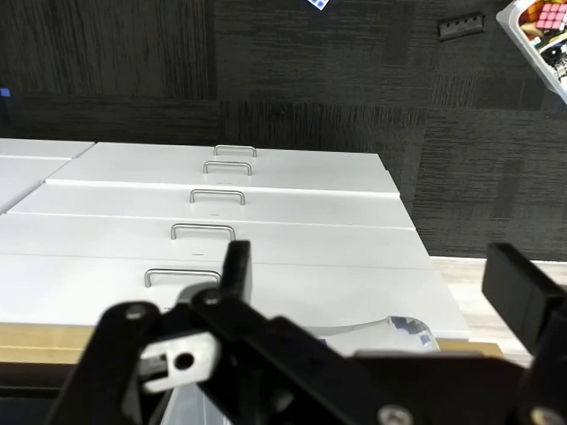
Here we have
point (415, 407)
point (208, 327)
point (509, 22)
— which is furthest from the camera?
point (509, 22)

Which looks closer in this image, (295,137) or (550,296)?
(550,296)

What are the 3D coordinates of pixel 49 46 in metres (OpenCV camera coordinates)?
(-0.664, -0.473, 1.241)

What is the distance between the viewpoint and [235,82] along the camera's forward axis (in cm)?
127.6

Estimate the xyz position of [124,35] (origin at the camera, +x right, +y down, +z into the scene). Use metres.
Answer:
(-0.447, -0.498, 1.223)

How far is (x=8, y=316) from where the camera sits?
0.556 metres

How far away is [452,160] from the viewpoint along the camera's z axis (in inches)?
53.86

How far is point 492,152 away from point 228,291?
1.418 metres

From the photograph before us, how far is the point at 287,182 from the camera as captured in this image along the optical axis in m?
1.018

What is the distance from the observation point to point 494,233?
1.476m

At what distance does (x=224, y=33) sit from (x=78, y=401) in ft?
4.147

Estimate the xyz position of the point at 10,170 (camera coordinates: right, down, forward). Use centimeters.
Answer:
(-62.7, -9.6, 100.5)

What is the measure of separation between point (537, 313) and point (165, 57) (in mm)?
1286

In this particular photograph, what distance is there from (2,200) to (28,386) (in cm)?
50.4

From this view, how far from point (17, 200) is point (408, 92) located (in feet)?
3.422

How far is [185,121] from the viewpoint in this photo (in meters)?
1.330

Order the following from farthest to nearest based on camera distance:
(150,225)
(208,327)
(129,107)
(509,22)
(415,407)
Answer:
1. (129,107)
2. (509,22)
3. (150,225)
4. (208,327)
5. (415,407)

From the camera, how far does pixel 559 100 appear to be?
1.278m

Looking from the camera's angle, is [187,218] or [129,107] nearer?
[187,218]

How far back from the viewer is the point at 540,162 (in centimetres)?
136.3

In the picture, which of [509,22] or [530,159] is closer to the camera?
[509,22]

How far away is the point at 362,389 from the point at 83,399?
51mm

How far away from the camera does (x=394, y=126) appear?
1326 mm
